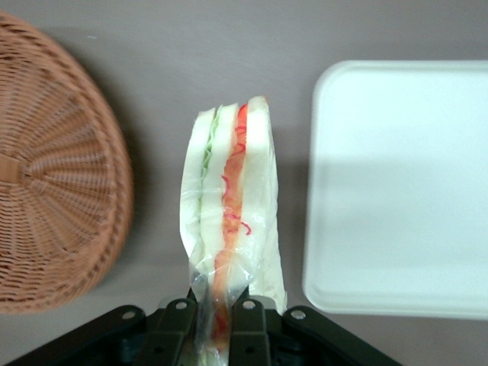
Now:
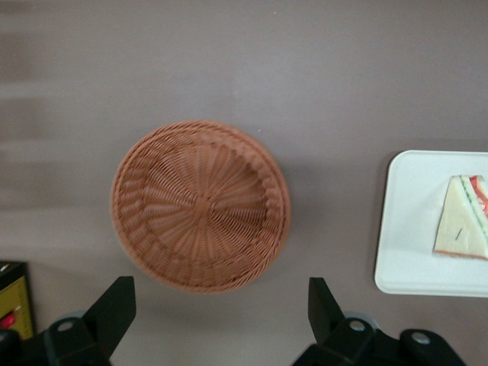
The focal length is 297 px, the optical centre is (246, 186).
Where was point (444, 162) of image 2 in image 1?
[411, 86]
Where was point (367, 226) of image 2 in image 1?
[285, 200]
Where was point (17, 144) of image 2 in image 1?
out of view
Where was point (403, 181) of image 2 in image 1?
[341, 123]
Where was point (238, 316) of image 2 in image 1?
hidden
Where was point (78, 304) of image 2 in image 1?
out of view
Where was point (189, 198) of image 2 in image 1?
out of view
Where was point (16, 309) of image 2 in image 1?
out of view
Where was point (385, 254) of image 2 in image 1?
[316, 247]
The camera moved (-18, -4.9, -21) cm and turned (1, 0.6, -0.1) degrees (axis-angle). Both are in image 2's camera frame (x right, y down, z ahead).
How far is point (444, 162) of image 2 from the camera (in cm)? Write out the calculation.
Same point in image 1: (411, 86)
Lens distortion: small
With the camera's turn undone = (411, 86) rotated by (-1, -0.6, 0.1) degrees = (406, 93)
Parallax in y = 93 - 162 = -69 px
Pixels from centre = 93 - 186 = -93 px
Depth = (focal length * move down - pixels from centre * move ahead) / parallax = (297 * (-4.9) - (-93) * (-21)) / (-69) = (-1455.3 - 1953) / (-69) = -3408.3 / (-69) = 49.4 cm
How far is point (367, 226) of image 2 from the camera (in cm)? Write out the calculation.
Same point in image 1: (285, 200)
Lens distortion: small
With the camera's turn undone = (285, 200) rotated by (-1, -0.6, 0.1) degrees = (282, 205)
Parallax in x = 282 - 367 = -85 px
Pixels from centre = 282 - 246 = 36 px
Depth = (focal length * move right - pixels from centre * move ahead) / parallax = (297 * (-18) - 36 * (-21)) / (-85) = (-5346 - (-756)) / (-85) = -4590 / (-85) = 54.0 cm
